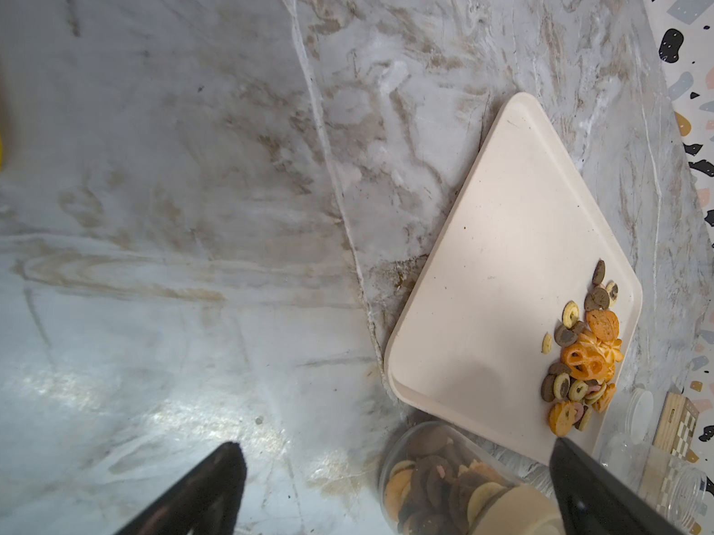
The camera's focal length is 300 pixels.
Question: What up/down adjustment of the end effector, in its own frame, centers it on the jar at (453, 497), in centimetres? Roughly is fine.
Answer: 11 centimetres down.

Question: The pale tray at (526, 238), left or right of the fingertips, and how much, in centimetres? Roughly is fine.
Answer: 13 centimetres to the right.

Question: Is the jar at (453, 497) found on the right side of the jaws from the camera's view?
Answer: Yes.

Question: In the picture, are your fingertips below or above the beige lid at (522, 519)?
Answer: Above.

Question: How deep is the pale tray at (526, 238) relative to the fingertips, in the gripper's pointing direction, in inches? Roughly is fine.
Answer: 9 inches.

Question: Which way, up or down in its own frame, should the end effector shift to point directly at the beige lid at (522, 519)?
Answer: Down.

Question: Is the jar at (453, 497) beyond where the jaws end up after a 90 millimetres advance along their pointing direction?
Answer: No.

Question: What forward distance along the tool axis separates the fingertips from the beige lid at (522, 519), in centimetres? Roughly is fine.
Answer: 3 centimetres.

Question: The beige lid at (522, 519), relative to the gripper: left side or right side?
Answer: Right.

